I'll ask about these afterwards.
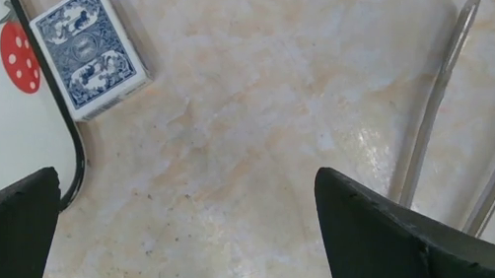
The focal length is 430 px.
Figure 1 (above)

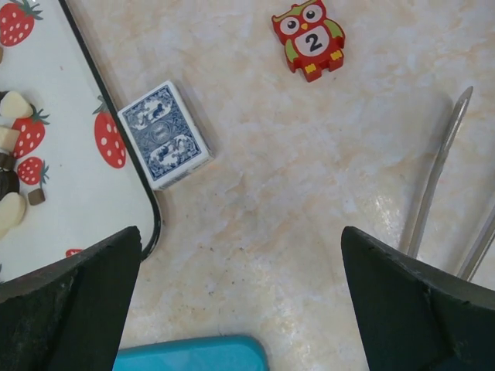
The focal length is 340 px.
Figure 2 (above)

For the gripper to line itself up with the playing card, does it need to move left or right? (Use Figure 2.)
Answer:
left
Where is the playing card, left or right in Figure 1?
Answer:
left
